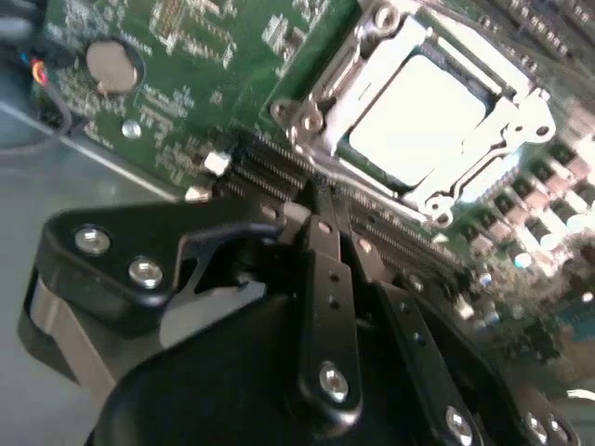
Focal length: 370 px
Query: Of the point at [272, 374] and the cpu cover located at [507, 116], which sits deeper in the scene? Reply in plain English.
Result: The cpu cover located at [507, 116] is more distant.
Query: Check whether the distance from the camera to the point at [33, 52] exceeds 10 cm. Return a boolean.
Result: True
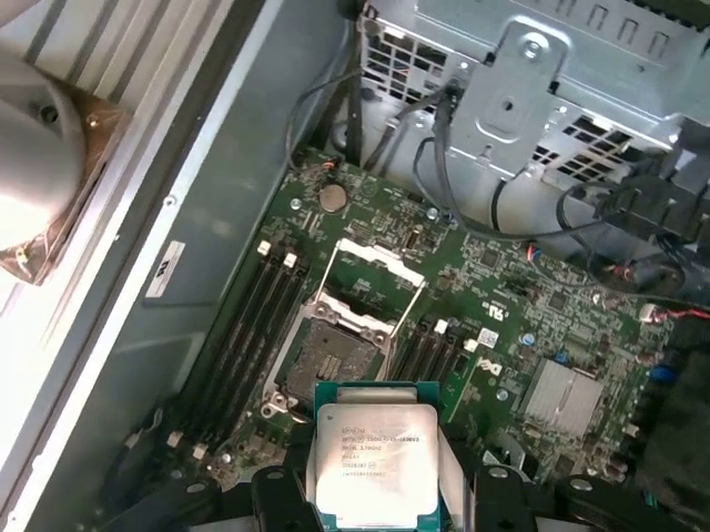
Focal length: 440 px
Query: Check whether the distance from the camera to the cpu cover located at [379, 257] exceeds 16 cm. Return a boolean.
Result: True
